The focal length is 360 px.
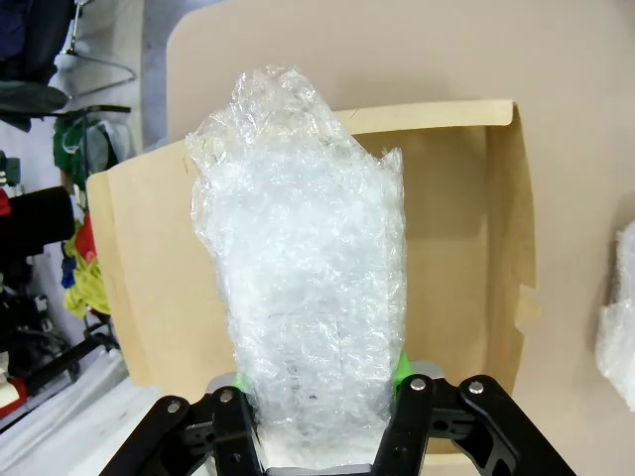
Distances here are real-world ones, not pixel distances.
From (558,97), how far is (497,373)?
21.7 centimetres

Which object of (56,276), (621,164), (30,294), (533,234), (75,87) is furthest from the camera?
(30,294)

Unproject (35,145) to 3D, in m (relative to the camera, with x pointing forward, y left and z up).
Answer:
(1.454, 1.554, 0.535)

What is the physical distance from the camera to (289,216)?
0.098m

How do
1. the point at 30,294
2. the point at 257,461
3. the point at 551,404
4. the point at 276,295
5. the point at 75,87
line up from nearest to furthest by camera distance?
the point at 257,461 → the point at 276,295 → the point at 551,404 → the point at 75,87 → the point at 30,294

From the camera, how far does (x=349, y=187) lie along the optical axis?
9.6 centimetres

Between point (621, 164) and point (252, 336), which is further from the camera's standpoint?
point (621, 164)

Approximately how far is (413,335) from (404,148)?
6.05 inches

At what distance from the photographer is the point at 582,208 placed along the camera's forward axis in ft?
0.773

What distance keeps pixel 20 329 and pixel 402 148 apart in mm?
2320

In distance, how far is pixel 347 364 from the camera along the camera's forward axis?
0.350ft

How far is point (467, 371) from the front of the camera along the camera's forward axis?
0.289 m

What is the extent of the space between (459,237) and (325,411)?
0.197 metres

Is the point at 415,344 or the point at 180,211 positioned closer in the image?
the point at 180,211

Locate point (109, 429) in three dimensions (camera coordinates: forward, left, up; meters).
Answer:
(1.098, 0.828, -0.722)

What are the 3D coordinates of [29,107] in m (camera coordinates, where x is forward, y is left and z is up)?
(1.074, 1.234, 0.574)

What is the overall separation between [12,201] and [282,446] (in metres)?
1.296

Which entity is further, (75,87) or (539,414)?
(75,87)

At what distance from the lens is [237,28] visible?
27.2 cm

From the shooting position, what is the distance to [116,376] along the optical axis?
1.494 metres

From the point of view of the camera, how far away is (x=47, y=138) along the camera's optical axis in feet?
4.656

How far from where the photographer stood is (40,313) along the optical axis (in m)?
1.725

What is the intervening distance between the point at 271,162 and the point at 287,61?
0.216 metres
